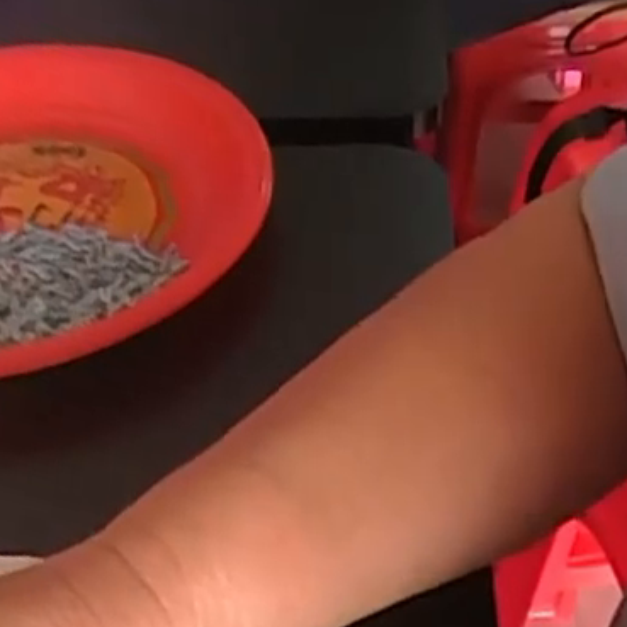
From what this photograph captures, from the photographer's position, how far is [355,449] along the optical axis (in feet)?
0.924

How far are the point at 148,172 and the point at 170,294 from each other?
0.326ft

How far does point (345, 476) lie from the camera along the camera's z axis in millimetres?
274

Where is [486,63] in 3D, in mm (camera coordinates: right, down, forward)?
(189, -272, 1188)

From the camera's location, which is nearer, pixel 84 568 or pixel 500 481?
pixel 84 568

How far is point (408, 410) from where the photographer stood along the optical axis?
0.967ft

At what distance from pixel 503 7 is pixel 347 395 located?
3.004 feet

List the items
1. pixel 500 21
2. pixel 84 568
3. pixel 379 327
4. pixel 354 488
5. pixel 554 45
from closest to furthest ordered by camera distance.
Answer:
pixel 84 568, pixel 354 488, pixel 379 327, pixel 500 21, pixel 554 45

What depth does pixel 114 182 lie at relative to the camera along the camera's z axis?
1.606 feet

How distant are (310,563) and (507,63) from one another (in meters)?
1.038

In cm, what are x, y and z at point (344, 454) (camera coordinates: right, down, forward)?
(0.8, 3.5, 27.8)

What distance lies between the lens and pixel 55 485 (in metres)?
0.404

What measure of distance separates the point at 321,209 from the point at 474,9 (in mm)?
655

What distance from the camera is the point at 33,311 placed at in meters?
0.413

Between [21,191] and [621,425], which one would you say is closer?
[621,425]

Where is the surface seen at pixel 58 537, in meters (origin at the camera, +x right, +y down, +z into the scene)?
(-0.095, 0.083, 0.411)

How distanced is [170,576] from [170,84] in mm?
333

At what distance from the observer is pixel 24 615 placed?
20.8cm

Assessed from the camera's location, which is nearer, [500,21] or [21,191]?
[21,191]

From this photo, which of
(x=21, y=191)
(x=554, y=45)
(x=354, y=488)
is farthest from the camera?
(x=554, y=45)

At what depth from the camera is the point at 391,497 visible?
277 millimetres

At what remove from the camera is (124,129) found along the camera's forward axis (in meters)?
0.529
